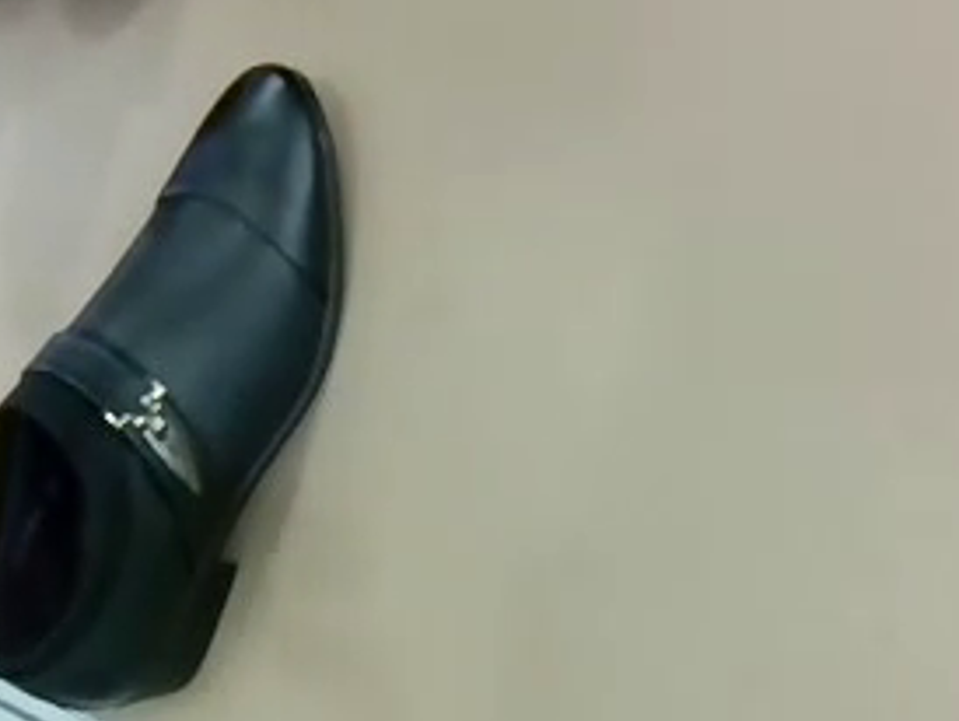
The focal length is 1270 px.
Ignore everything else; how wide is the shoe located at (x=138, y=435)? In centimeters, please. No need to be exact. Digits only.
10
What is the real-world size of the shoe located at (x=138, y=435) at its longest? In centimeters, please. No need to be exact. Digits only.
27
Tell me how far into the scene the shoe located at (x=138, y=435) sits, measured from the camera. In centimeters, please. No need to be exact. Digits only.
46
